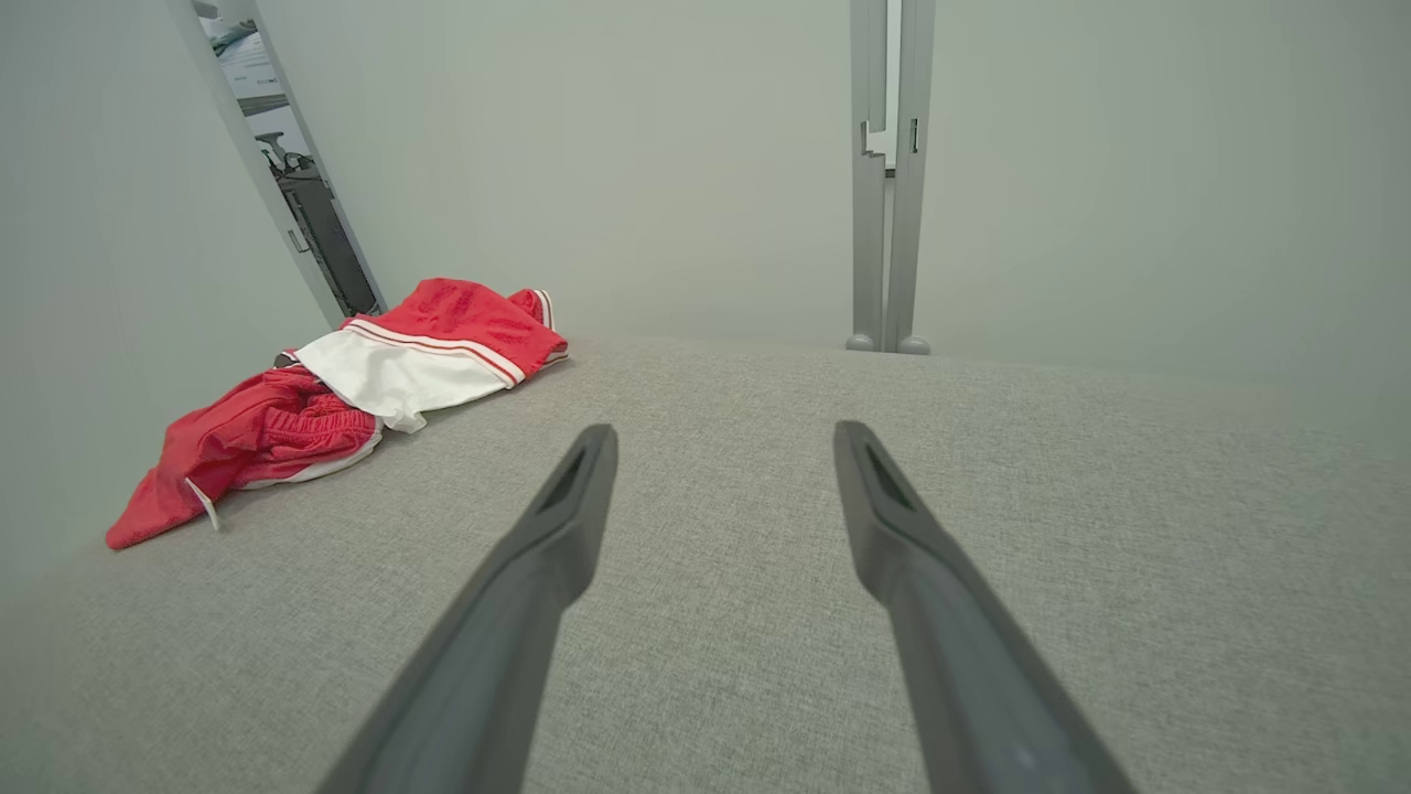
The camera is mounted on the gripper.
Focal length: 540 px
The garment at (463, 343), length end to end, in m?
0.192 m
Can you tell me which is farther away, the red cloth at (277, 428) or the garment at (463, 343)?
The garment
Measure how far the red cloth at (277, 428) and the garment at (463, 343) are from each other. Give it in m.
0.140 m
